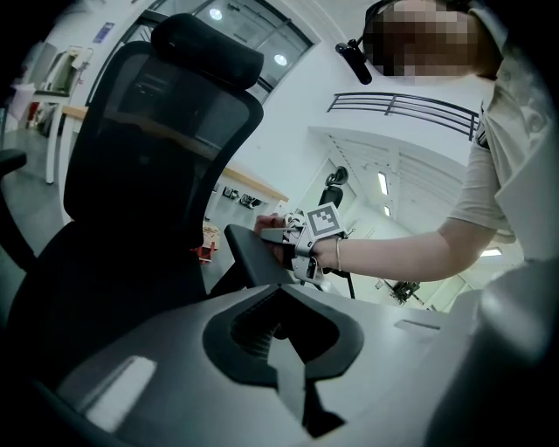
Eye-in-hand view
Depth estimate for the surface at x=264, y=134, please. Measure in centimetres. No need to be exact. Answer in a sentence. The distance from the camera to the surface at x=264, y=134 is 254 cm.
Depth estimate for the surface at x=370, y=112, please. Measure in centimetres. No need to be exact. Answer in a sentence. The distance from the camera to the surface at x=370, y=112 is 190 cm.
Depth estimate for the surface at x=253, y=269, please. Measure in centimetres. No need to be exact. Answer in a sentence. The distance from the camera to the surface at x=253, y=269 is 21 cm.
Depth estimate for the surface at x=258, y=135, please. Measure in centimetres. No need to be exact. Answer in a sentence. The distance from the camera to the surface at x=258, y=135 is 250 cm.
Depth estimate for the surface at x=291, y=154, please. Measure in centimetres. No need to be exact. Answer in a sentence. The distance from the camera to the surface at x=291, y=154 is 308 cm.
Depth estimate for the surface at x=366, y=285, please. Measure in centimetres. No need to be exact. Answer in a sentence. The distance from the camera to the surface at x=366, y=285 is 382 cm.
